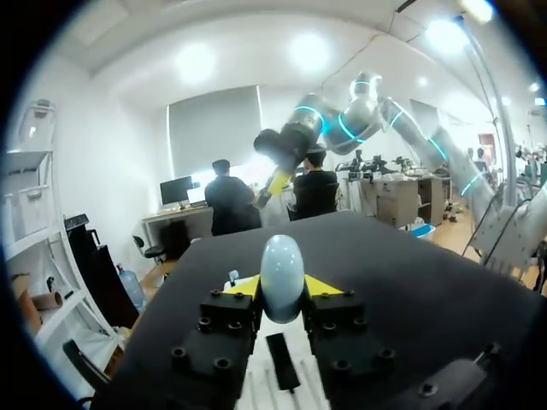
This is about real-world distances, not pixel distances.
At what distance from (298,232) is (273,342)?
45.4cm

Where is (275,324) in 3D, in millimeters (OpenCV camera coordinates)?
(-8, 163, 217)

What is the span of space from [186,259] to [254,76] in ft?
8.716

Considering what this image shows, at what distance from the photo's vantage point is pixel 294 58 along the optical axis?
1.739m

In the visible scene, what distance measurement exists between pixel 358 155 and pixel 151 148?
9.864 feet

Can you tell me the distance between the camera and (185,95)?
6.892 ft

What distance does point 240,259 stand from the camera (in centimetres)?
46.3

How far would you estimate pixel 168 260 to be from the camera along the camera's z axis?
6.904 ft

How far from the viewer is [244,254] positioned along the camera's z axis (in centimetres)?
48.6

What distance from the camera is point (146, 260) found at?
1.772 m

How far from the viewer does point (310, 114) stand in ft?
1.319

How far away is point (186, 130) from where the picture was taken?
7.711ft

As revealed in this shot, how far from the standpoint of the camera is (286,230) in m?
0.652

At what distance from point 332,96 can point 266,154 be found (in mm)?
2997

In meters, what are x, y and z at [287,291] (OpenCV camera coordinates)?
(0.003, 0.043, 0.086)

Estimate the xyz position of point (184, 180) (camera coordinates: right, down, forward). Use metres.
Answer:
(-1.343, -0.391, 2.205)

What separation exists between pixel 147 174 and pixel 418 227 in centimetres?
336.4

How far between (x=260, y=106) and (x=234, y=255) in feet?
8.689

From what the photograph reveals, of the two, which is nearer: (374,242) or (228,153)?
(374,242)

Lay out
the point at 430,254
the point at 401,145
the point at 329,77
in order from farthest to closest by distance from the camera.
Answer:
1. the point at 401,145
2. the point at 329,77
3. the point at 430,254

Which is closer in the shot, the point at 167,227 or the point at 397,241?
the point at 397,241

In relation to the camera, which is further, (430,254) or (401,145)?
(401,145)

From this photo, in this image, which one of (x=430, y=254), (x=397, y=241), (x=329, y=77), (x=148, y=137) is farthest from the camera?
(x=329, y=77)
